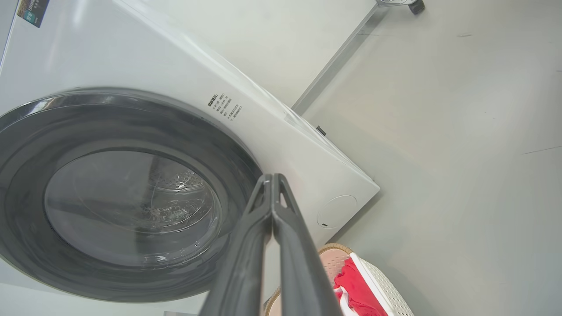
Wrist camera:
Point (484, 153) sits 36.2 cm from the camera.
